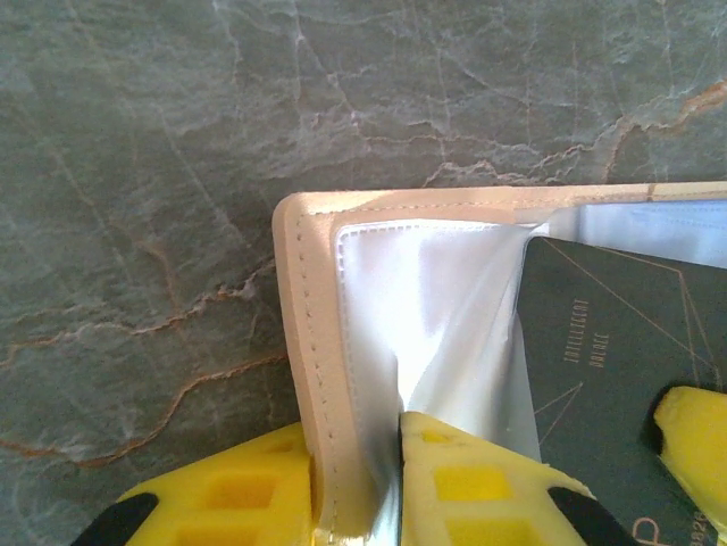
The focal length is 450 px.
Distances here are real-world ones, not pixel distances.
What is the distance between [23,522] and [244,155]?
7.4 centimetres

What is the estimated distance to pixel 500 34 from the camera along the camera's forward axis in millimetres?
97

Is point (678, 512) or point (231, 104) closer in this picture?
point (231, 104)

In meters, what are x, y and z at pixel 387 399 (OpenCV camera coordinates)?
(0.006, 0.025, 0.090)

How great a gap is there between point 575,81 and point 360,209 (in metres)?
0.064

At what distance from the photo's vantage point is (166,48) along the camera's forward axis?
74 millimetres

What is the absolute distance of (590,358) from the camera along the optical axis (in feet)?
0.336

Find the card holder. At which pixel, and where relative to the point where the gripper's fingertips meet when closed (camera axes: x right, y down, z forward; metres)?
(308,342), offset (-0.010, -0.023, -0.017)

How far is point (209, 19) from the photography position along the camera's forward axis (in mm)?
76

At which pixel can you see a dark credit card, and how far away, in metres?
(602, 354), 0.102 metres

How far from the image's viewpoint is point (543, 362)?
0.341 feet

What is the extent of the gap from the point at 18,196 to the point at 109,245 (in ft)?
0.048

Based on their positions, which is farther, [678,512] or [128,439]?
[678,512]

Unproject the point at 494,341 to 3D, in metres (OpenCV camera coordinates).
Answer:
(0.032, 0.016, 0.104)

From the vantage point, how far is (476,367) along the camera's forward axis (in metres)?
0.103

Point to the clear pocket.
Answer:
(420,296)

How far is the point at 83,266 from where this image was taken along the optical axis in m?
0.074

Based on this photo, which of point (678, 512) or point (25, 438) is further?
point (678, 512)

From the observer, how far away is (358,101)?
87mm

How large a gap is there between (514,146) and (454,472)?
0.234 feet
